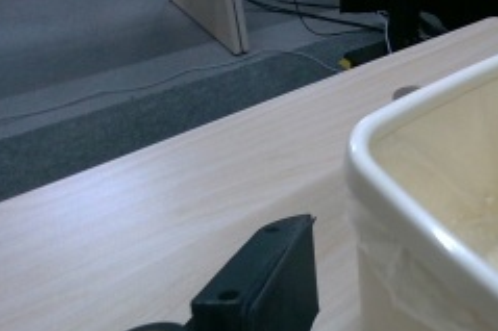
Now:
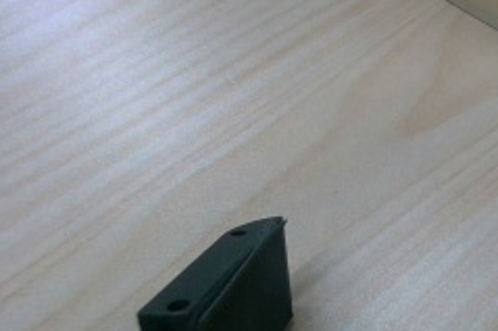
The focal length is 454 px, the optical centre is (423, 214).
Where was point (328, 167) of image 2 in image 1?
out of view
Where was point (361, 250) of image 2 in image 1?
out of view
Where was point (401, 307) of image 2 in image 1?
out of view
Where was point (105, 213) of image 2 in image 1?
out of view
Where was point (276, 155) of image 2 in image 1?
out of view
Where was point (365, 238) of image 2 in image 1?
out of view
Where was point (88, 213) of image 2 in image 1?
out of view
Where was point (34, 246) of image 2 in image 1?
out of view
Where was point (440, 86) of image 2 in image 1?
out of view
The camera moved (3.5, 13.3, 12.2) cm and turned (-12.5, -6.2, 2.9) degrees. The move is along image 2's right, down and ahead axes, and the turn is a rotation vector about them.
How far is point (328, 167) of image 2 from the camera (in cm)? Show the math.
Same point in image 1: out of view, so can't triangulate
Estimated depth ≈ 12.4 cm
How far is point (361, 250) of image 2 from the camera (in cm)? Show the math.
Same point in image 1: out of view, so can't triangulate
Estimated depth ≈ 11.3 cm
